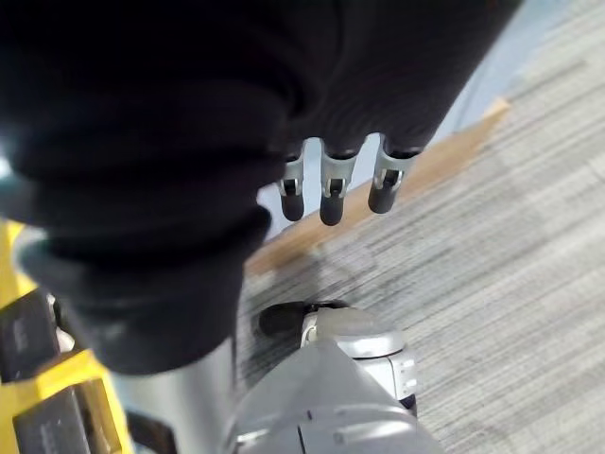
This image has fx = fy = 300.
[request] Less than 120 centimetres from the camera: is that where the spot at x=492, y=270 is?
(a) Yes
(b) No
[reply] (a)
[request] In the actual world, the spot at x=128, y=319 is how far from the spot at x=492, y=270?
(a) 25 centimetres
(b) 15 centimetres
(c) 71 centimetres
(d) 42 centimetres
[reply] (c)
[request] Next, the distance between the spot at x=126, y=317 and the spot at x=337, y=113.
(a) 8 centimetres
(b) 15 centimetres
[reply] (a)
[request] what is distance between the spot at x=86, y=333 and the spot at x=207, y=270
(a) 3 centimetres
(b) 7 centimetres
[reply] (a)
